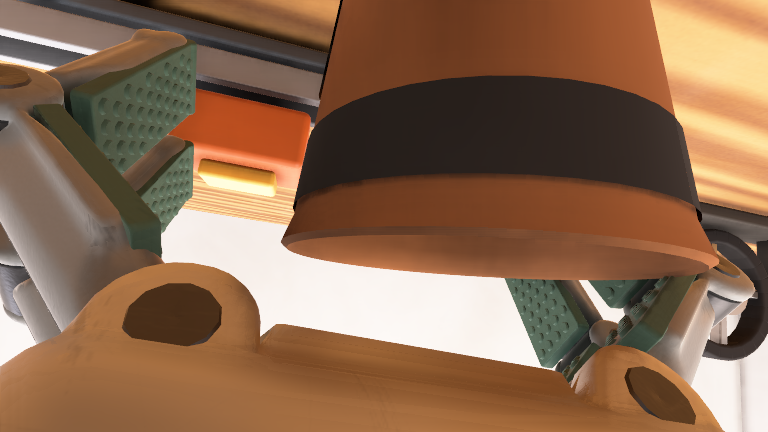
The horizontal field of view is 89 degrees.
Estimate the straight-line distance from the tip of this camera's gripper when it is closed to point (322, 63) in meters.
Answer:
0.08

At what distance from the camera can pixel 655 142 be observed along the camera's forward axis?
53 millimetres

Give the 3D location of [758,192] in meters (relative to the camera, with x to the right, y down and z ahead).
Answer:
(0.275, -0.017, 0.288)

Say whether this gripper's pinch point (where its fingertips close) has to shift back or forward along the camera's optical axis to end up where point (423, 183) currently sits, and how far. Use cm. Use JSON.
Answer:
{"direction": "back", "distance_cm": 7.8}

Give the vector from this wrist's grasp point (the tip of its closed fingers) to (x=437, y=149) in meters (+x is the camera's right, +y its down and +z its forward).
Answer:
(0.010, 0.006, -0.078)

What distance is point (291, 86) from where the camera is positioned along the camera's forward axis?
0.578ft

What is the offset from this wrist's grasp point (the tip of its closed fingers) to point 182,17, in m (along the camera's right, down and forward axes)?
(-0.084, -0.072, 0.041)

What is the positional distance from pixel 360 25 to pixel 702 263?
0.07 meters

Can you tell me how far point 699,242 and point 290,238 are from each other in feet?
0.19

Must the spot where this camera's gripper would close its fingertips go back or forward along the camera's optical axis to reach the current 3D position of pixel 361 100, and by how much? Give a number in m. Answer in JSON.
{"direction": "back", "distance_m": 0.068}

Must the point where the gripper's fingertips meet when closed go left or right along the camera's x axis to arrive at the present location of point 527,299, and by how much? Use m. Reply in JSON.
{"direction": "right", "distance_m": 0.050}

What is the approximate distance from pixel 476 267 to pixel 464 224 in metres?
0.08

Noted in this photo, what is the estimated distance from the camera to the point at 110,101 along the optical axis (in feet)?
0.24

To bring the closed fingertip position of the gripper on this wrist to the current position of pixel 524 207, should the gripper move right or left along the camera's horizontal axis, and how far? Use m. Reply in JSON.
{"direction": "right", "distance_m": 0.019}

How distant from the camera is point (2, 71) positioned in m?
0.06

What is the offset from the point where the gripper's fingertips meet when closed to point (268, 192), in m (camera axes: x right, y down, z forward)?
(-0.051, 0.003, 0.054)

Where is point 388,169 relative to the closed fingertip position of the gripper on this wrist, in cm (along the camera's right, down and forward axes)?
(0.3, 0.8, -7.6)

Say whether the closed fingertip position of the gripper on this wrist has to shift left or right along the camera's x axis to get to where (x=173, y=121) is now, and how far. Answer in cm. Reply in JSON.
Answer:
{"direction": "left", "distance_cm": 5.2}

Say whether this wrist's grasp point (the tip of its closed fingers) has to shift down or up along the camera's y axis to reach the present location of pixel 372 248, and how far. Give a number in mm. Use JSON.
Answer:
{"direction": "down", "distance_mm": 23}

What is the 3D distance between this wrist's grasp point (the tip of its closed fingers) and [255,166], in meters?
0.07
